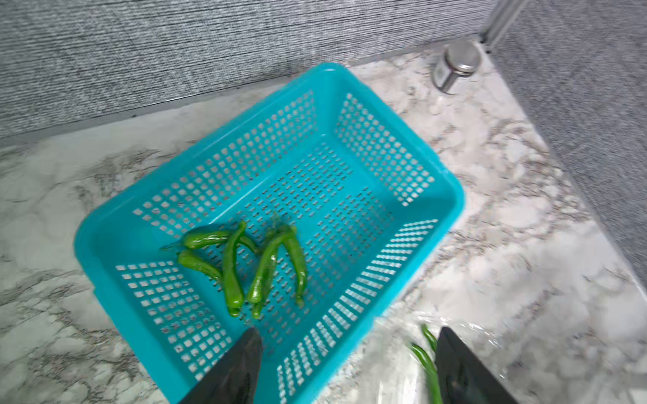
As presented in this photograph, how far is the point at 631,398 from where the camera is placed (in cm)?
34.2

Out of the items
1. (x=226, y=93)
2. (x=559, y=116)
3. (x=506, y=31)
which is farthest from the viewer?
(x=506, y=31)

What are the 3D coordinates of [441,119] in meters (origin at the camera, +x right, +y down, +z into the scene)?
(0.226, -0.146, 0.451)

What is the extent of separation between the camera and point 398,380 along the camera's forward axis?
322 millimetres

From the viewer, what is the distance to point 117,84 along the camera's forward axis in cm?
39.1

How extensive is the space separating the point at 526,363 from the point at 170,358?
0.452m

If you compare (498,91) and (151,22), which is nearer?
(151,22)

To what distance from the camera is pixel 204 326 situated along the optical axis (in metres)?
0.292

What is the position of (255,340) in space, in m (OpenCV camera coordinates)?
(-0.023, 0.045, 0.090)

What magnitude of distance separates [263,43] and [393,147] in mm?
274

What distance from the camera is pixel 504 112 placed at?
0.471 meters

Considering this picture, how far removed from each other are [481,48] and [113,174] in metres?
0.745

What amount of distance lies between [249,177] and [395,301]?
0.877 feet

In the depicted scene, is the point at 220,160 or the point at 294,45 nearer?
the point at 220,160

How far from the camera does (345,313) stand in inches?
11.37

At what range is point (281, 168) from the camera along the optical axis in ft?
1.287

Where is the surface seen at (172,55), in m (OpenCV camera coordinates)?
(-0.222, -0.204, 0.383)

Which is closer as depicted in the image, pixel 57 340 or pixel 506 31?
pixel 57 340

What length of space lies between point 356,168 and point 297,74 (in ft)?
0.718

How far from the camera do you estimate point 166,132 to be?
15.57 inches

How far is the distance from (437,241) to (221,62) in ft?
1.359

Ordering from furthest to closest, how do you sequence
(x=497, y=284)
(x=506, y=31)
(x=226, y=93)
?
(x=506, y=31) → (x=226, y=93) → (x=497, y=284)

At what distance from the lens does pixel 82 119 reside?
0.413 meters
